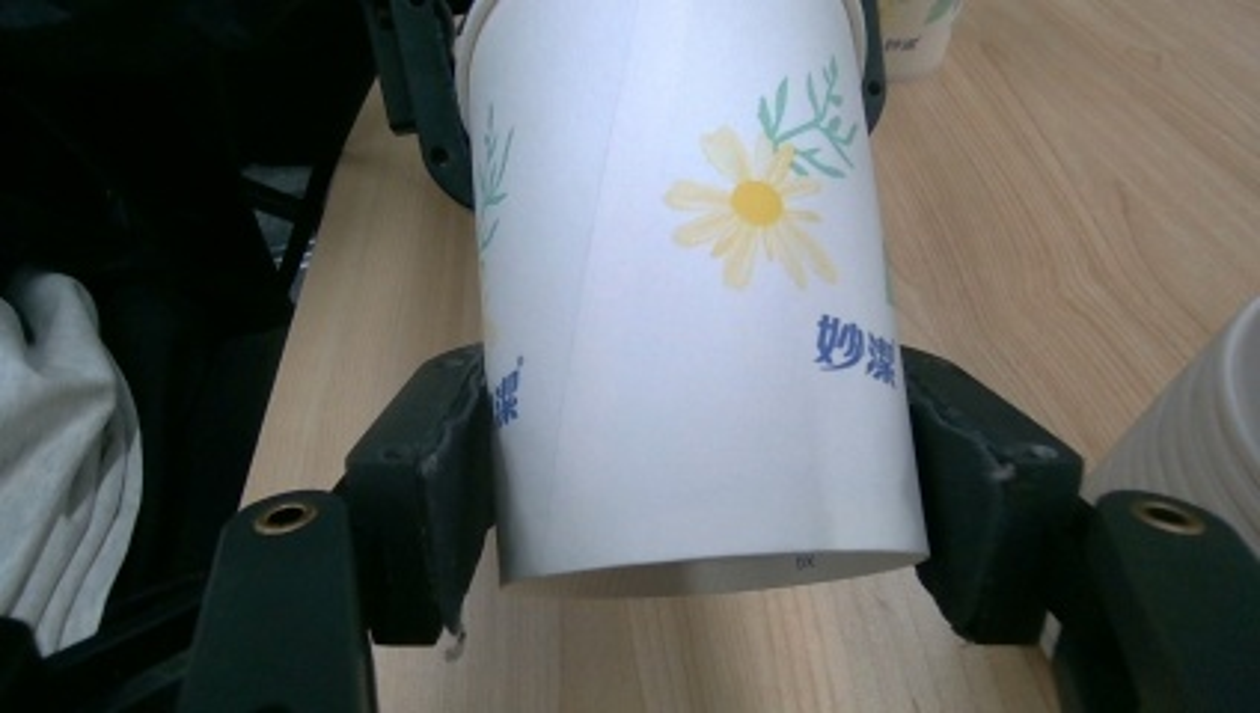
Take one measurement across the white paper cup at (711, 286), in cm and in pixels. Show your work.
Physical span ≈ 5.3 cm
Endpoints: (484, 306), (884, 272)
Apparent span = √((884 - 484)² + (306 - 272)²) = 401 px
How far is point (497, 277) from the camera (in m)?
0.086
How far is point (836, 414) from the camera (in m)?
0.073
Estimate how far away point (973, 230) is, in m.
0.255
